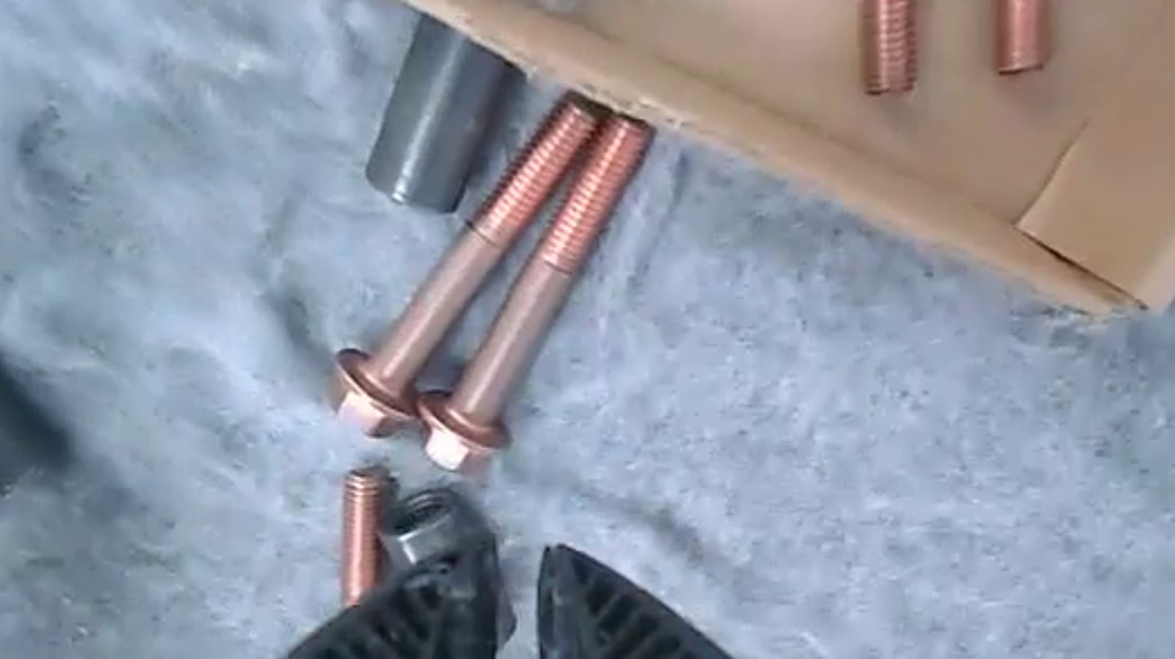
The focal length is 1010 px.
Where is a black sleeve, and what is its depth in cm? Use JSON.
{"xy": [442, 115], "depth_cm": 17.6}
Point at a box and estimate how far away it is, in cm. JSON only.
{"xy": [1117, 208], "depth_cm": 17.1}
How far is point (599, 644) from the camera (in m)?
0.11
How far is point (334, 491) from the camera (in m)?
0.22
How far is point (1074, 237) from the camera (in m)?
0.18
